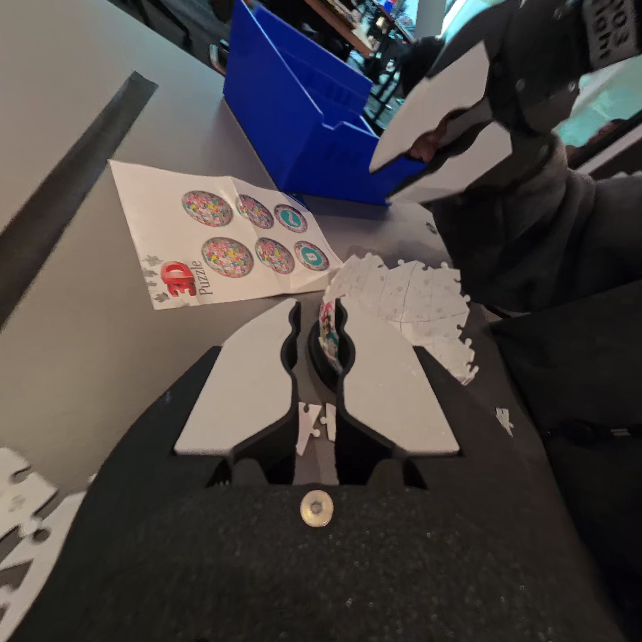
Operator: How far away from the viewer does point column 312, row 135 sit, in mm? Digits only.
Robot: 281
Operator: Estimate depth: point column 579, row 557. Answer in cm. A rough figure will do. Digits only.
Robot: 31
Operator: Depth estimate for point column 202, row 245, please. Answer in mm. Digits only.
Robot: 237
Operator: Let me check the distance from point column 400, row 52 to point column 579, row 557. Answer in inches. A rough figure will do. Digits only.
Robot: 200
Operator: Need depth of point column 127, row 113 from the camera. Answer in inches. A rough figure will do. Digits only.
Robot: 10
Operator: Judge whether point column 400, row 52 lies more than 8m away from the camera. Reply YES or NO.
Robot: NO
